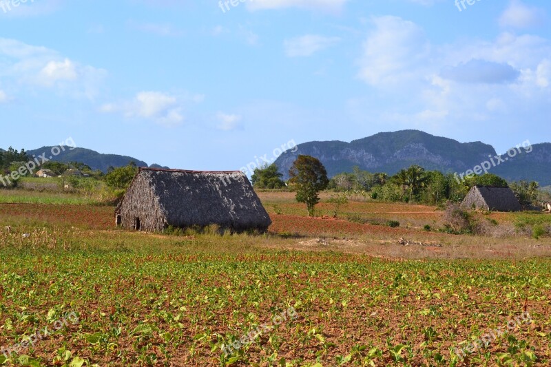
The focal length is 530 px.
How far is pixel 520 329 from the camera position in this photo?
375 inches

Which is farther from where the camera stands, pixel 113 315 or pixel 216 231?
pixel 216 231

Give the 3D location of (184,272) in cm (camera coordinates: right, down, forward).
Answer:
(-261, 256, 1537)

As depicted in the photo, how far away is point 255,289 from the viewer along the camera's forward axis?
12.8 m

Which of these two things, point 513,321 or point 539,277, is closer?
point 513,321

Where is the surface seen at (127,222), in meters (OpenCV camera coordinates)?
(-9.19, 2.44, 33.16)

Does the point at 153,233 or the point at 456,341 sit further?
the point at 153,233

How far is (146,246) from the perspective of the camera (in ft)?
77.8

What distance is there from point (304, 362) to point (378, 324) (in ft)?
8.47

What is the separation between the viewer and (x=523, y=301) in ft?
38.6

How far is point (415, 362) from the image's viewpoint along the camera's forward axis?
784 cm

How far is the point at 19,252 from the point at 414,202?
5930 centimetres

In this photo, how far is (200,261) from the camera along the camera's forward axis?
61.4ft

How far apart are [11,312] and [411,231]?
3198 centimetres

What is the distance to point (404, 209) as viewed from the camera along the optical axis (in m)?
62.2

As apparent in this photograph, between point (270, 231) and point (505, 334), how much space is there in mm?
26406

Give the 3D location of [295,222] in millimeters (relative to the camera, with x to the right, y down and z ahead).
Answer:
(1492, 2985, 40531)

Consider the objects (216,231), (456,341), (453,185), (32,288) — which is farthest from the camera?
(453,185)

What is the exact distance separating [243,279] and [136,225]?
787 inches

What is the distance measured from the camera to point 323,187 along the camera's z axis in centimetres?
4700

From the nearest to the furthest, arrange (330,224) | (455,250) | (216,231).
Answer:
(455,250)
(216,231)
(330,224)

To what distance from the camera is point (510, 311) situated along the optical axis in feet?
35.4

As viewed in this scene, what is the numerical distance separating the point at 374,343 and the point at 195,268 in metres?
8.47
